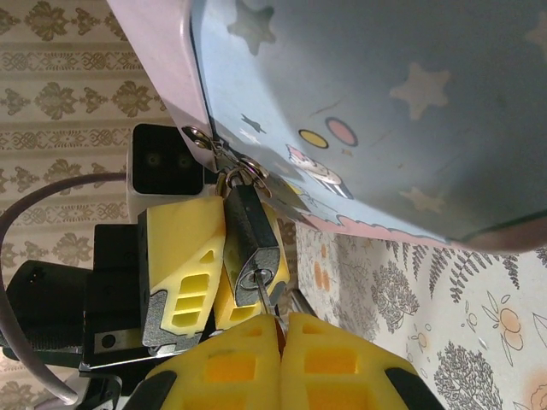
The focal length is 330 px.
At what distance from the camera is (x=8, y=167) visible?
614 mm

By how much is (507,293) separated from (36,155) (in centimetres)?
73.9

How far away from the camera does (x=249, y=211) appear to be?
4.16 inches

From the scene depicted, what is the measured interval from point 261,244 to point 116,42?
2.231ft

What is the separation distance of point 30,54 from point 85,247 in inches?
14.51

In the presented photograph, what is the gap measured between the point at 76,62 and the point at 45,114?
0.111 m

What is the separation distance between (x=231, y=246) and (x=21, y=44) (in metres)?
0.728

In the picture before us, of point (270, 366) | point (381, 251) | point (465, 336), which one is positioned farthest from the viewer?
point (381, 251)

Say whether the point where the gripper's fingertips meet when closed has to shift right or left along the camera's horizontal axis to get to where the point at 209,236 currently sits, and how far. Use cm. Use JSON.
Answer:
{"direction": "left", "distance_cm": 2.4}

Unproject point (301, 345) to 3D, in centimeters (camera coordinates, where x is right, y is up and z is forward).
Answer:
(0.5, -3.0, 7.2)

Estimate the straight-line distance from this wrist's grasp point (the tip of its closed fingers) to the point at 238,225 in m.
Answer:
0.035

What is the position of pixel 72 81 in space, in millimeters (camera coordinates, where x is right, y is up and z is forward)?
(-381, 230, 617)

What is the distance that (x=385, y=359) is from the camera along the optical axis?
0.215 ft

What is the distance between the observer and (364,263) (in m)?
0.308

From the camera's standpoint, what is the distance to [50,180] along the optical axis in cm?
62.5

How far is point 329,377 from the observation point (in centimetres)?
6.0

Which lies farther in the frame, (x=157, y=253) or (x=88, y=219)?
(x=88, y=219)

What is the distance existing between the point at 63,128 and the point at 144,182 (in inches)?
21.96

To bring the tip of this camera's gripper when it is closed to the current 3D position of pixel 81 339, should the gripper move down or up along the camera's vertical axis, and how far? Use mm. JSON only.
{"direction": "down", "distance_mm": 48}

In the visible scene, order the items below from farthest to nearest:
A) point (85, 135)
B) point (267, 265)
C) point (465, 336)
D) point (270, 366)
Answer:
point (85, 135) > point (465, 336) > point (267, 265) > point (270, 366)

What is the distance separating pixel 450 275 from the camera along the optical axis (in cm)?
18.6

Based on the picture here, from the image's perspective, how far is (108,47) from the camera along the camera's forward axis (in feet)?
2.035

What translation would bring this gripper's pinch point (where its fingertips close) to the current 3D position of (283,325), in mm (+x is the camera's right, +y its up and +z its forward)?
(1, 6, -10)

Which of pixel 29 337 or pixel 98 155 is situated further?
pixel 98 155

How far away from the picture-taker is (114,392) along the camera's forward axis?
0.250 meters

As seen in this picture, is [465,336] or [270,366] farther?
[465,336]

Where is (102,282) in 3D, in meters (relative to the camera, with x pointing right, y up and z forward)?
(-0.086, -0.038, 0.164)
